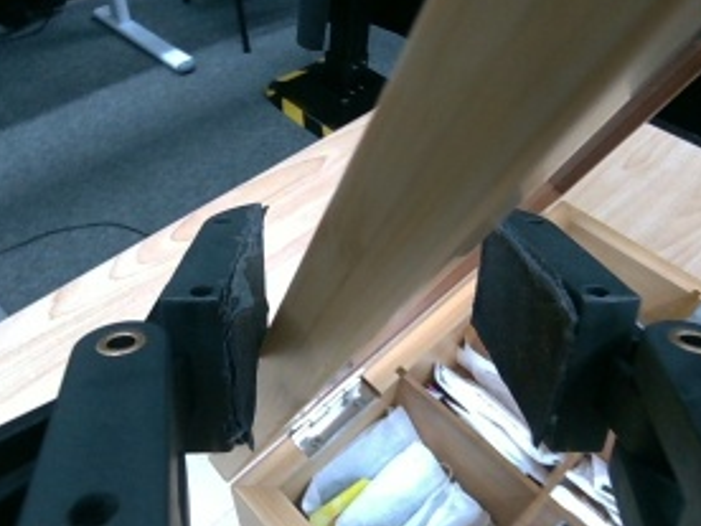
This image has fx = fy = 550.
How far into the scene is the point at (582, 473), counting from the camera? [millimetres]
222
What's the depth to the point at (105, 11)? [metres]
1.852
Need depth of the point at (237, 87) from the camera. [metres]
1.678
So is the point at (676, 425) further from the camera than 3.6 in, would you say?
no
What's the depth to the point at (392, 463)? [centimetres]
22.5
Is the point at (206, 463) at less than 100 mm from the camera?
no
